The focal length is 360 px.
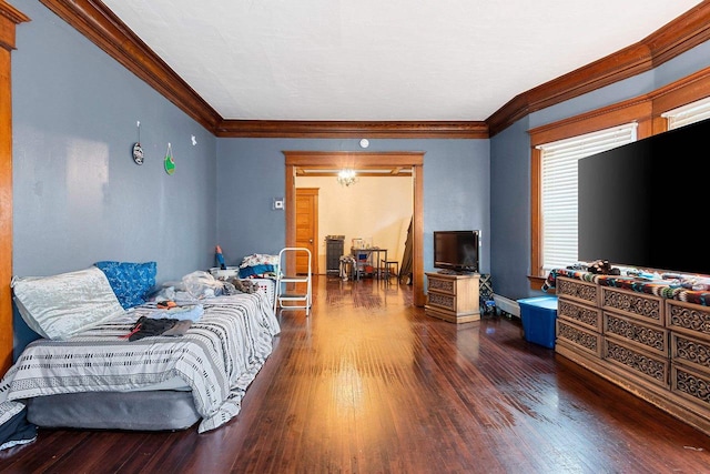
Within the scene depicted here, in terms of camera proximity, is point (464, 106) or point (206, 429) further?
point (464, 106)

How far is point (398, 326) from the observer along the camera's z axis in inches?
175

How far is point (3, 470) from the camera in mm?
1734

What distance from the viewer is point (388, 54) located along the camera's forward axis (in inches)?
134

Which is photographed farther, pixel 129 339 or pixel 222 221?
pixel 222 221

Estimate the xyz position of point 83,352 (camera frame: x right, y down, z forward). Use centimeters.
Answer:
(-153, 65, 204)

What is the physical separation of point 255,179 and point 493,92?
3518mm

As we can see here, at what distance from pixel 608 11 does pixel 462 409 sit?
10.3 feet

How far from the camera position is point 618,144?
3582 mm

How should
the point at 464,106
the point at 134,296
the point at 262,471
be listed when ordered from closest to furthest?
the point at 262,471 → the point at 134,296 → the point at 464,106

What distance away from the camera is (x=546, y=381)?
9.18 ft

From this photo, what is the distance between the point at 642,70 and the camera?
3375 millimetres

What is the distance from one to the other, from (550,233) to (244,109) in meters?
4.25

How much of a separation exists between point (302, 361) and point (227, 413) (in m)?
1.06

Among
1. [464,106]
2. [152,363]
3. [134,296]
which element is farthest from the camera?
[464,106]

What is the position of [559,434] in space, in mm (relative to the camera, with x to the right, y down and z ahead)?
(1162, 1121, 2053)

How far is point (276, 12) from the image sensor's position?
2.75 metres

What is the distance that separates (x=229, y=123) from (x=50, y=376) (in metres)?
4.22

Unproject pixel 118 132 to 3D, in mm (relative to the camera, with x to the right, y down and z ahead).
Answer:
(-2034, -895, 3105)

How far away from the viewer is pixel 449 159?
5.65 metres

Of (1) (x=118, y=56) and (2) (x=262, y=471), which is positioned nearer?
(2) (x=262, y=471)

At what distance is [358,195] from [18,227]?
27.7 feet

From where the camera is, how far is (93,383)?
2029mm
